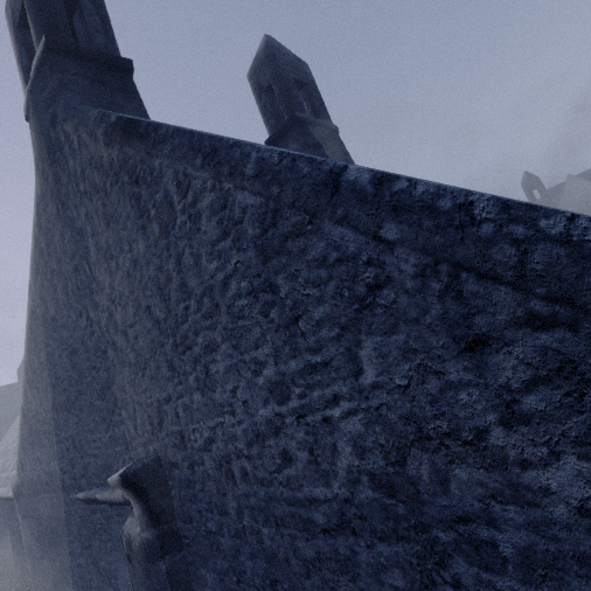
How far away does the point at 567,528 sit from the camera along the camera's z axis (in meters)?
1.42

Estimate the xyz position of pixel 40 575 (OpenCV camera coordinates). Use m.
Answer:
(-5.58, 6.11, 8.95)

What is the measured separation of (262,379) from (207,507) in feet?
6.08

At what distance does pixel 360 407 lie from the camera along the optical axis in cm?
208

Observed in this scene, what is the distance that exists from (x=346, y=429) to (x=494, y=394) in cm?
92

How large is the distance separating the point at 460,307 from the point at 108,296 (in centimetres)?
466

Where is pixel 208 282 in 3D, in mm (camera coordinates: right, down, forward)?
(-701, -120, 3078)

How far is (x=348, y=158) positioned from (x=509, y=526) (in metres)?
10.4

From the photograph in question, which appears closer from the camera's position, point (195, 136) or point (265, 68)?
point (195, 136)

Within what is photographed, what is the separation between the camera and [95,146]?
15.1ft

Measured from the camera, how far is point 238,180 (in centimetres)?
257

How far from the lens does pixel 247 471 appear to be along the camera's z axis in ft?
10.2

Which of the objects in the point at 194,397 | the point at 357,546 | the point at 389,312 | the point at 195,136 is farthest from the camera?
the point at 194,397

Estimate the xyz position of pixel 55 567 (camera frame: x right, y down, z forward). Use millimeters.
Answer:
(-4781, 5400, 8122)

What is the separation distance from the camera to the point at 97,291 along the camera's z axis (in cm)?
532

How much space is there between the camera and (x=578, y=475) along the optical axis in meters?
1.36

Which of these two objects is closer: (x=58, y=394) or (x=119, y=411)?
(x=119, y=411)

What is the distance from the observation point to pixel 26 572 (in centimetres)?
1269

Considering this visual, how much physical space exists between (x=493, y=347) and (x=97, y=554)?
24.8 ft

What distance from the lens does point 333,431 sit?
7.47 feet

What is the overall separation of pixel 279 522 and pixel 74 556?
6.63 metres

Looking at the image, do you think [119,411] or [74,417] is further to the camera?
[74,417]

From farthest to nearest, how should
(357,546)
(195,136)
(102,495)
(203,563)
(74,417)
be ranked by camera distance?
(74,417) > (102,495) > (203,563) > (195,136) > (357,546)
